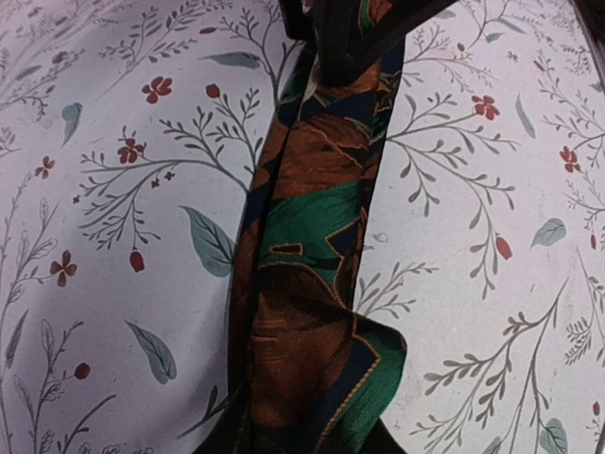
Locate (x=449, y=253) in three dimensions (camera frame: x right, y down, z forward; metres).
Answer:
(0.059, 0.012, 0.117)

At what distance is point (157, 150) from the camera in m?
0.126

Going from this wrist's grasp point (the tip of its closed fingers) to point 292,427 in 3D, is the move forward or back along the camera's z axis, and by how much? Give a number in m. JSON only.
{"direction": "back", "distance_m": 0.032}

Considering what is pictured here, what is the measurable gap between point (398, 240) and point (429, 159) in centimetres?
4.2

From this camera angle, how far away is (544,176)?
13.4 cm

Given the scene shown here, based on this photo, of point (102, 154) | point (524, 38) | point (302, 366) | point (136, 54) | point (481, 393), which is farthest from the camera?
point (524, 38)

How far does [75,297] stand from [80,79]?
12.0 centimetres

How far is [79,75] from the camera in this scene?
141mm

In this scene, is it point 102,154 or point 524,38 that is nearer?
point 102,154

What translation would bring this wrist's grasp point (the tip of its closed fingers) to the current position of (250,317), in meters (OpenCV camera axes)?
(-0.016, -0.021, 0.007)

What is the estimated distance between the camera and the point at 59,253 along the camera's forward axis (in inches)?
4.29

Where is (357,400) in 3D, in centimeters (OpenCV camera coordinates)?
(1.2, 3.7, 6.0)

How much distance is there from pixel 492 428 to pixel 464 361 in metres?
0.034

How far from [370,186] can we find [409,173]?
0.071 feet

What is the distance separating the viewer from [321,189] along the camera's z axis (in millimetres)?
110

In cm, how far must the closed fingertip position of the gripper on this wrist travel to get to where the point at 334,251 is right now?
4.5

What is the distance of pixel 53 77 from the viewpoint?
0.141 m

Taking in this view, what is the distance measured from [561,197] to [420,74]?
99mm

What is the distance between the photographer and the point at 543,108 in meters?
0.151

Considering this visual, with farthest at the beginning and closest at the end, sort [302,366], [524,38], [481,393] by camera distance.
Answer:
[524,38] → [481,393] → [302,366]

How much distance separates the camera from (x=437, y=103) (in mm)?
143

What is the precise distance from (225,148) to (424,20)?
0.311ft

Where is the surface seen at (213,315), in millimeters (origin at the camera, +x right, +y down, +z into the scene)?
(-30, 32, 106)

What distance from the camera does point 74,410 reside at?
8.9 cm

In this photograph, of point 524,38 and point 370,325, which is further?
point 524,38

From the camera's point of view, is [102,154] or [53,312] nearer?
[53,312]

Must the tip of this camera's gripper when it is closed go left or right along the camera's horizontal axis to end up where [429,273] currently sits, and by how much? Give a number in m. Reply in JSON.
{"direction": "right", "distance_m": 0.049}
